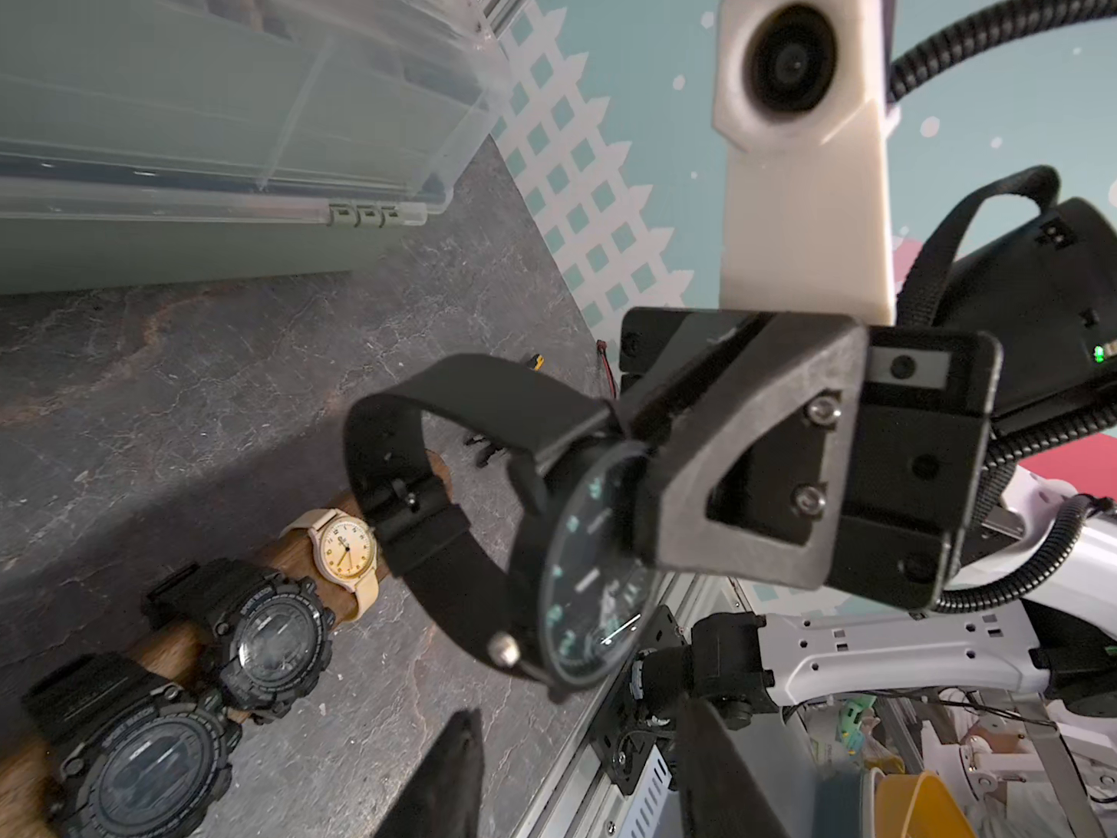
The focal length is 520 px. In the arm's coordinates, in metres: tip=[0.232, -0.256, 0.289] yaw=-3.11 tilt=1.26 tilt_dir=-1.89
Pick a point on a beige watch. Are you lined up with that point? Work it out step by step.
Beige watch: at (344, 544)
Spot straight below the gripper: (228, 796)
Offset right in the picture ≈ 0.015 m
Offset up in the picture ≈ 0.104 m
Picture right, in the arm's axes = (cos(yaw), sin(yaw)) = (cos(-3.11), sin(-3.11)) = (-1.000, -0.032)
Picture up, in the arm's axes = (-sin(yaw), cos(yaw)) = (0.032, -1.000)
Move = offset right × picture right + offset up × picture up = 0.015 × (-1.000, -0.032) + 0.104 × (0.032, -1.000) = (-0.012, -0.104) m
Target = tip + move = (0.232, -0.256) + (-0.012, -0.104) = (0.220, -0.360) m
Distance to move = √((-0.012)² + (-0.104)²) = 0.105 m
Lined up (within 0.02 m)? 0.105 ≥ 0.02, so no
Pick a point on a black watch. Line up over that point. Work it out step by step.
Black watch: at (139, 742)
Spot straight below the gripper: (228, 796)
Offset right in the picture ≈ -0.038 m
Offset up in the picture ≈ 0.012 m
Picture right, in the arm's axes = (cos(yaw), sin(yaw)) = (cos(-3.11), sin(-3.11)) = (-1.000, -0.032)
Picture up, in the arm's axes = (-sin(yaw), cos(yaw)) = (0.032, -1.000)
Move = offset right × picture right + offset up × picture up = -0.038 × (-1.000, -0.032) + 0.012 × (0.032, -1.000) = (0.038, -0.011) m
Target = tip + move = (0.232, -0.256) + (0.038, -0.011) = (0.270, -0.267) m
Distance to move = √(0.038² + (-0.011)²) = 0.040 m
Lined up to begin with (within 0.02 m)? 0.040 ≥ 0.02, so no
